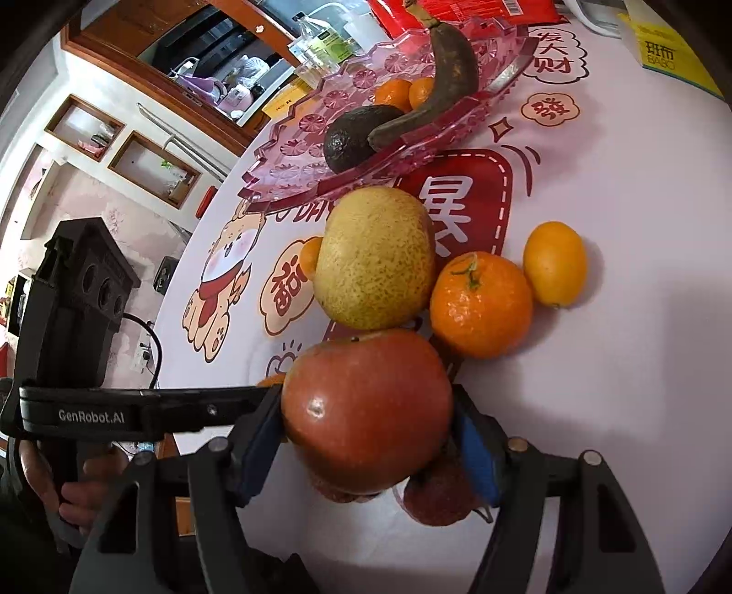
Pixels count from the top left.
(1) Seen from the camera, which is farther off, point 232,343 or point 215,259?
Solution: point 215,259
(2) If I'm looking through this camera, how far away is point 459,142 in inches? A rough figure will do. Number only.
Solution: 7
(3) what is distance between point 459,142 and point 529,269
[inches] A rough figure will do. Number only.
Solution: 5
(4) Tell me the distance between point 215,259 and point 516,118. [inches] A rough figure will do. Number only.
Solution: 17
